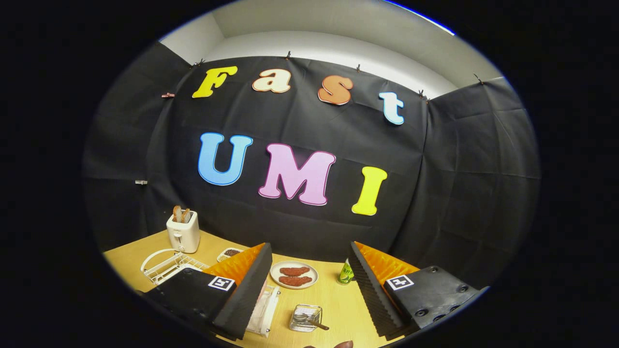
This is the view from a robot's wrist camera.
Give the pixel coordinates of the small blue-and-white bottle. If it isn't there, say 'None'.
None

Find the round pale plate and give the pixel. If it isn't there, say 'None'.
(294, 274)

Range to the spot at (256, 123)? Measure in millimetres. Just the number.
718

